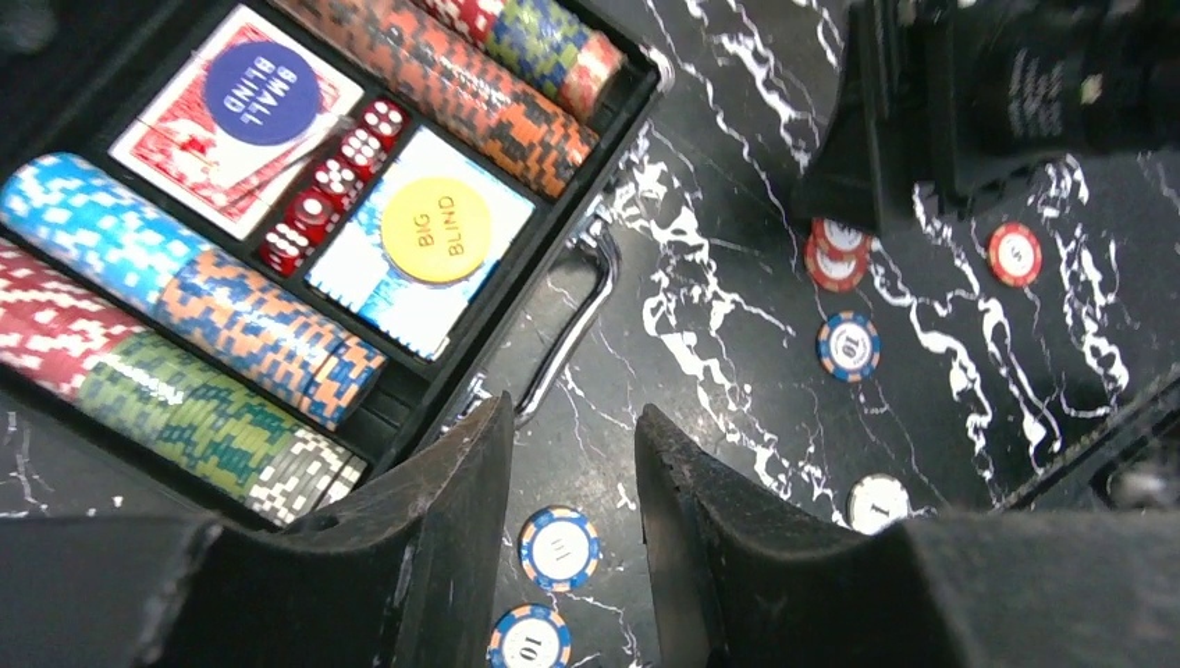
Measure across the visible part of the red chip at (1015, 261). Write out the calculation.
Actual span: about 4.2 cm
Edges: (1015, 221), (1015, 285)
Span in pixels = 285 - 221 = 64 px
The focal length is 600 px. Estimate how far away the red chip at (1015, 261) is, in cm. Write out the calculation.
Depth = focal length * actual span / span in pixels = 600 * 4.2 / 64 = 39.4 cm
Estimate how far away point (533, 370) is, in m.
0.31
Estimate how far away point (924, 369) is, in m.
0.36
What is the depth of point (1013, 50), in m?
0.21
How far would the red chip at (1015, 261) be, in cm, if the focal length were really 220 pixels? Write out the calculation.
Depth = focal length * actual span / span in pixels = 220 * 4.2 / 64 = 14.4 cm
